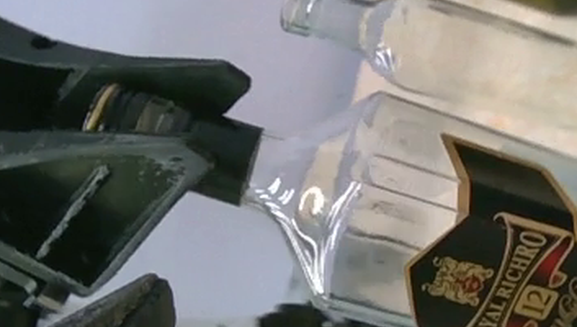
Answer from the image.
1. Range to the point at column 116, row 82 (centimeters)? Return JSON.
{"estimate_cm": 25.7}
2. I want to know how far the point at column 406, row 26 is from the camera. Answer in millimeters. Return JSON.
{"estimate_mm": 421}
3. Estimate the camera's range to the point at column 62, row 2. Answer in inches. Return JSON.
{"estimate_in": 35.8}
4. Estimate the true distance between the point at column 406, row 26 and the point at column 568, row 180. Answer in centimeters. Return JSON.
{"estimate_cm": 21.8}
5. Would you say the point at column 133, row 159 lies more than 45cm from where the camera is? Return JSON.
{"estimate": false}
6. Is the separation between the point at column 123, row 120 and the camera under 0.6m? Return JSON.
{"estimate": true}
